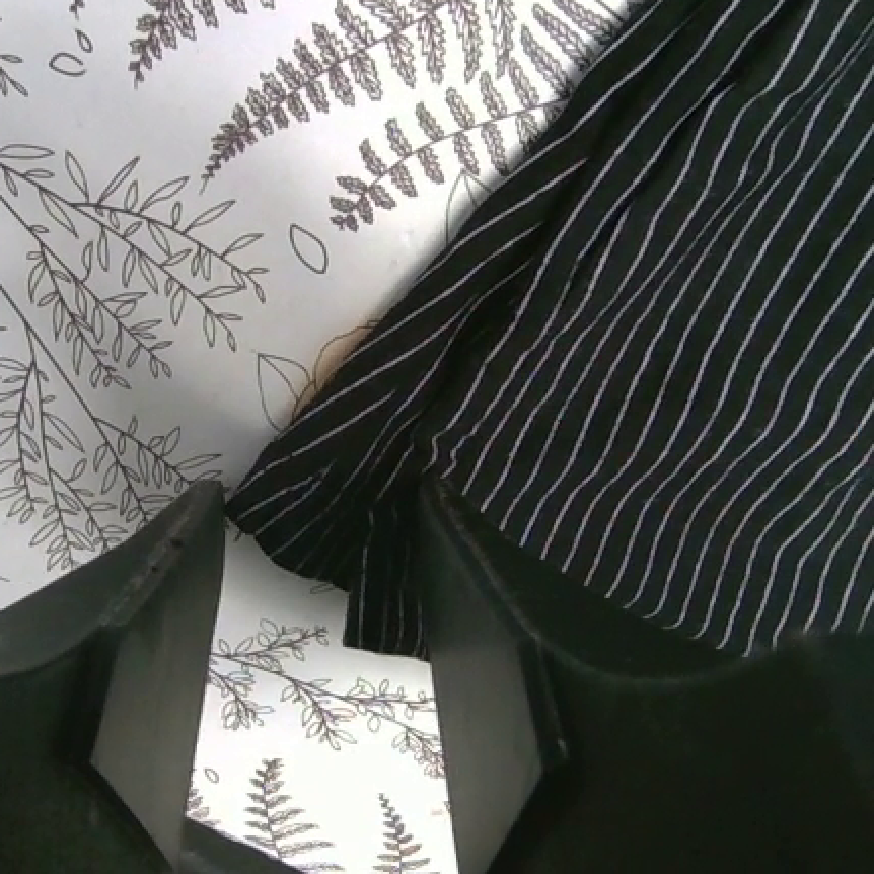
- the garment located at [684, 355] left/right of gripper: right
